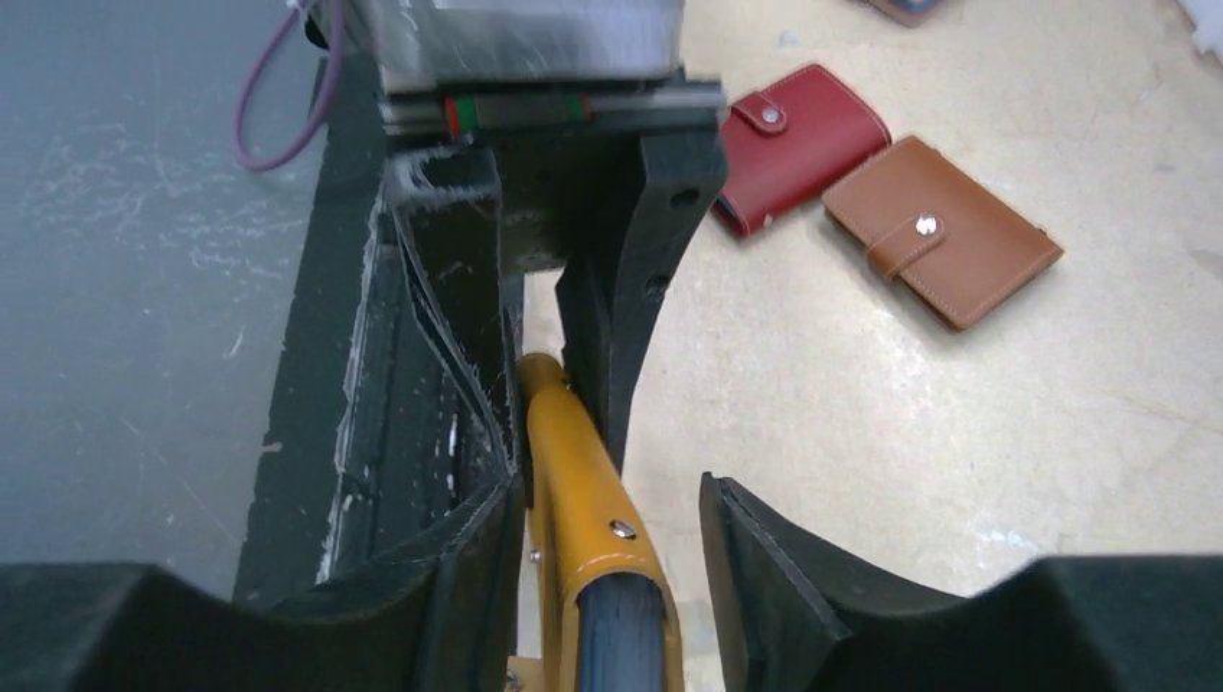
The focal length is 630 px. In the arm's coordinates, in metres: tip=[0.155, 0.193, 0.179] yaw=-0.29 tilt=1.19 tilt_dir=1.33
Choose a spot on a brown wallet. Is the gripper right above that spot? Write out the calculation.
Brown wallet: pixel (945, 232)
Where the gripper would land: (612, 507)
Offset right in the picture ≈ 0.156 m
Offset up in the picture ≈ 0.163 m
Picture right, in the arm's axes = (cos(yaw), sin(yaw)) = (cos(-0.29), sin(-0.29)) = (0.958, -0.286)
Picture up, in the arm's axes = (-sin(yaw), cos(yaw)) = (0.286, 0.958)
Move = offset right × picture right + offset up × picture up = 0.156 × (0.958, -0.286) + 0.163 × (0.286, 0.958) = (0.196, 0.112) m
Target = tip + move = (0.155, 0.193) + (0.196, 0.112) = (0.351, 0.305) m
Distance to move = √(0.196² + 0.112²) = 0.226 m
Lined up (within 0.02 m)? 0.226 ≥ 0.02, so no
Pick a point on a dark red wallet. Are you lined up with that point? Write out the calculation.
Dark red wallet: pixel (799, 137)
Where the gripper would land: (612, 507)
Offset right in the picture ≈ 0.091 m
Offset up in the picture ≈ 0.238 m
Picture right, in the arm's axes = (cos(yaw), sin(yaw)) = (cos(-0.29), sin(-0.29)) = (0.958, -0.286)
Picture up, in the arm's axes = (-sin(yaw), cos(yaw)) = (0.286, 0.958)
Move = offset right × picture right + offset up × picture up = 0.091 × (0.958, -0.286) + 0.238 × (0.286, 0.958) = (0.155, 0.202) m
Target = tip + move = (0.155, 0.193) + (0.155, 0.202) = (0.310, 0.395) m
Distance to move = √(0.155² + 0.202²) = 0.255 m
Lined up (within 0.02 m)? 0.255 ≥ 0.02, so no
